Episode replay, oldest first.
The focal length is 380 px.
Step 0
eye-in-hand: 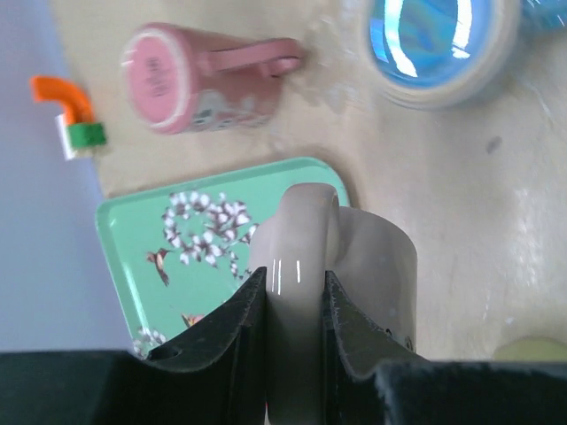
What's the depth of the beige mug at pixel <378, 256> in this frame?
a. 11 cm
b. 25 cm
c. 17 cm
c.
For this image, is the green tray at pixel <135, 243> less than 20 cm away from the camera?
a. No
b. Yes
a.
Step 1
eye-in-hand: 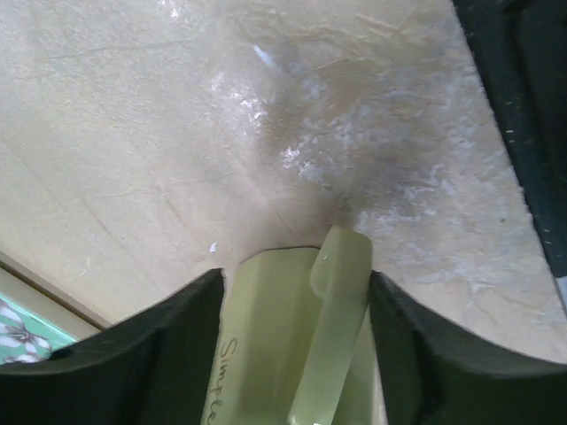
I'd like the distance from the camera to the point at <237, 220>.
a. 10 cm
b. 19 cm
b.
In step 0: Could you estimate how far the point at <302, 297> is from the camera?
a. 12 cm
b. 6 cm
a.
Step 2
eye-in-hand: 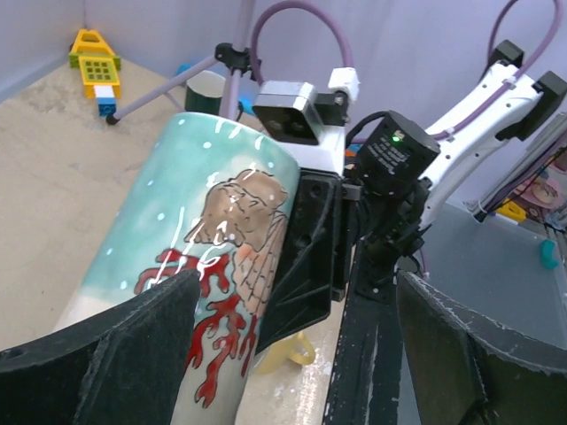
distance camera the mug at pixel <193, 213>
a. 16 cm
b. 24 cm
a.
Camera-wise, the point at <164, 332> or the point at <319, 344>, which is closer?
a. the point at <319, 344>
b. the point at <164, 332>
b.
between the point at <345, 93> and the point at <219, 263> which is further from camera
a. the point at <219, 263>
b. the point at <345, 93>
b.
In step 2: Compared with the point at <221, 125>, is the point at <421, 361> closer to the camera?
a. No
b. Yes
b.
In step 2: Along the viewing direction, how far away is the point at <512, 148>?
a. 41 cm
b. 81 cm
b.
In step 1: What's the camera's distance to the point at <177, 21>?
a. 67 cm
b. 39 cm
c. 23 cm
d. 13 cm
d.
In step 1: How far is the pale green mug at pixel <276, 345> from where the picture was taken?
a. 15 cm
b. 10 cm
a.
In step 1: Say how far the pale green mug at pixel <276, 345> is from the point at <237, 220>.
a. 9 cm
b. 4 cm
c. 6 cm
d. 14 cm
c.
